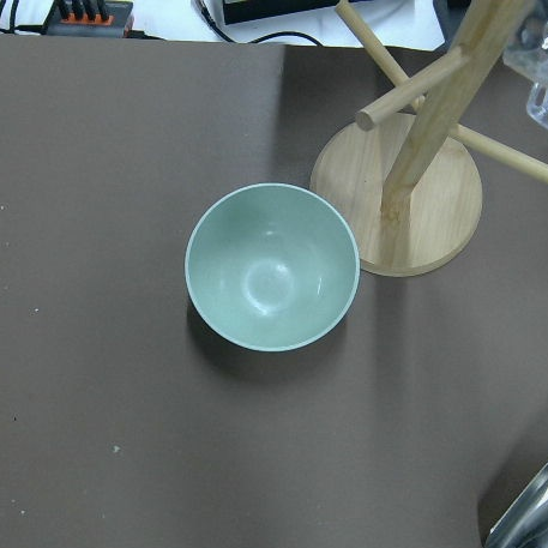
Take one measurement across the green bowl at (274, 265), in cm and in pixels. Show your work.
Physical size ~ 13.4 cm
Opposite edges: (184, 267), (360, 267)
Size in the image = 360 - 184 = 176 px
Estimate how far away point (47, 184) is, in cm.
50.4
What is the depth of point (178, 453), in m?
0.449
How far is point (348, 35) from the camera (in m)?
0.643
